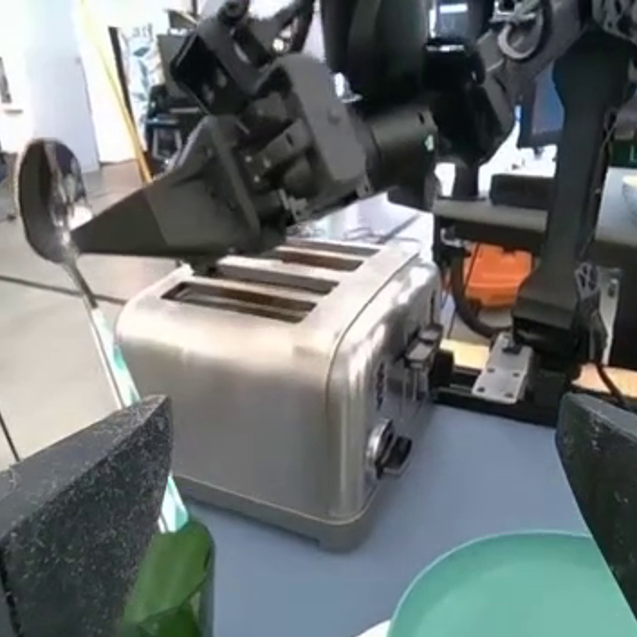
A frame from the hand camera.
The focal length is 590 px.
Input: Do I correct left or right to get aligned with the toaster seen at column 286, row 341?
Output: Left.
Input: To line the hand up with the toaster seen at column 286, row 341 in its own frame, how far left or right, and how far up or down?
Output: 3.5 centimetres to the left; 10.6 centimetres down.
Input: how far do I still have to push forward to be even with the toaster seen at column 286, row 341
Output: 32.4 centimetres.
